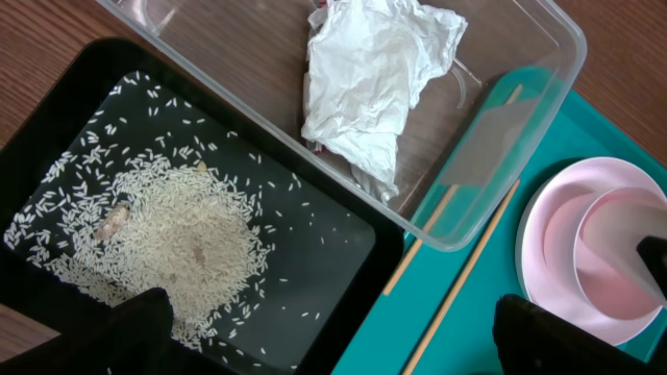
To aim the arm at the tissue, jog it 3.5 centimeters to the right and 5.7 centimeters up.
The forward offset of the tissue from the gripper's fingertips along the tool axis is 20.7 centimeters.
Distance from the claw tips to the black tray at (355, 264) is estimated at 20.5 centimeters.
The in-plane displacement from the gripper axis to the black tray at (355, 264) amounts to 1.7 centimeters to the right and 11.8 centimeters down.
